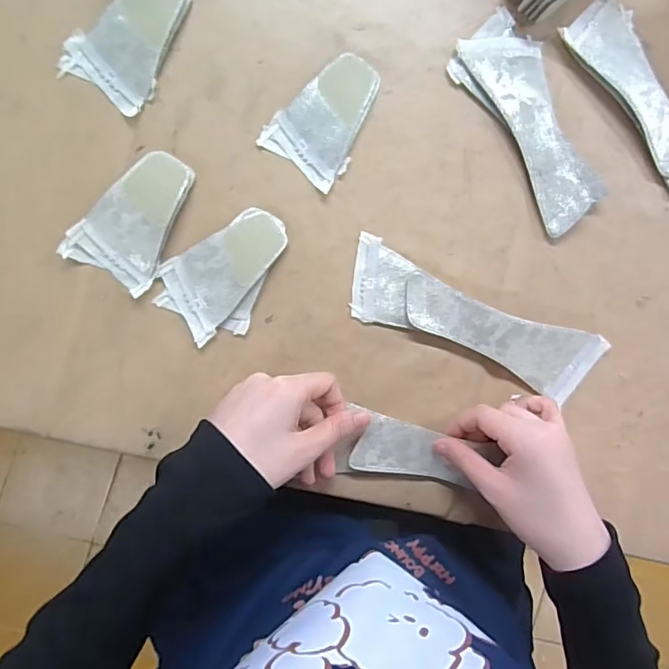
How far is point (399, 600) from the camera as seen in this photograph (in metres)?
0.302

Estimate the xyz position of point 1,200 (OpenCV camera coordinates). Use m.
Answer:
(-0.225, -0.094, 0.374)

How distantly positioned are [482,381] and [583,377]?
84mm

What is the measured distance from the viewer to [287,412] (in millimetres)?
336

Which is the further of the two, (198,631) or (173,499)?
(198,631)

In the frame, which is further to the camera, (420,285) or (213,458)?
(420,285)

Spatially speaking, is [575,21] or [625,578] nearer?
[625,578]

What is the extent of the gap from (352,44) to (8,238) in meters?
0.281

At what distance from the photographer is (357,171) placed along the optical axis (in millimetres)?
379

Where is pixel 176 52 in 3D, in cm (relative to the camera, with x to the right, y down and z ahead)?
(-11.1, -20.4, 37.2)

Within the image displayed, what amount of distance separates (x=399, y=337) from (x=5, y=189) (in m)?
0.293

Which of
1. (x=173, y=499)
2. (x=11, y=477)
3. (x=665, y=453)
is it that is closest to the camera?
(x=173, y=499)

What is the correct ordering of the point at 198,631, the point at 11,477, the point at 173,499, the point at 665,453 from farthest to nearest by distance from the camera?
1. the point at 11,477
2. the point at 665,453
3. the point at 198,631
4. the point at 173,499

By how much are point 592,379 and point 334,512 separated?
22.9 centimetres

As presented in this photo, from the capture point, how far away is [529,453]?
0.322 meters

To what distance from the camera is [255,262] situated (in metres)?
0.369

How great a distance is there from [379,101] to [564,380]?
0.854 feet

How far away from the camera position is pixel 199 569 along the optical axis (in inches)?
15.91

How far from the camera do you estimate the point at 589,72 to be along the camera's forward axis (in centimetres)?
37.6

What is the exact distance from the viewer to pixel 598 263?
394mm

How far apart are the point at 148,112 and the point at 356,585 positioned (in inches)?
13.66

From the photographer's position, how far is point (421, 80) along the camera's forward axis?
0.378 meters

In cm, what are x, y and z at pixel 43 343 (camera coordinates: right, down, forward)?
(-19.8, 0.4, 38.0)
